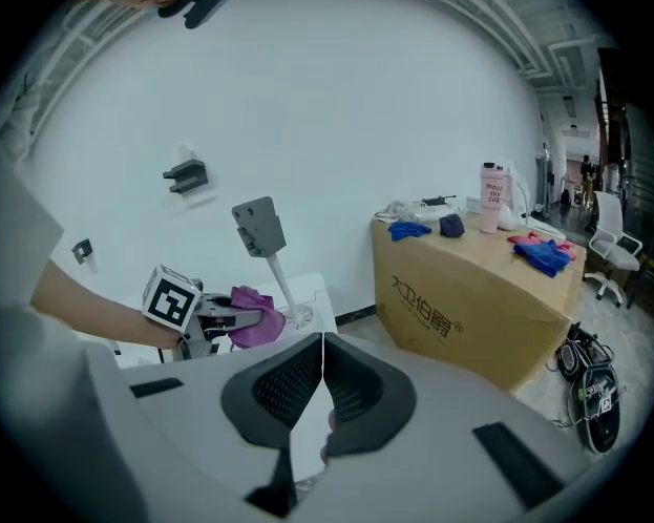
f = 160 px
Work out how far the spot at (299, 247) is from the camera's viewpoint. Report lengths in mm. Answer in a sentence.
By my estimate, the spot at (299, 247) is 743 mm from the camera.

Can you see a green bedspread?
No.

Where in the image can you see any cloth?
(265, 329)

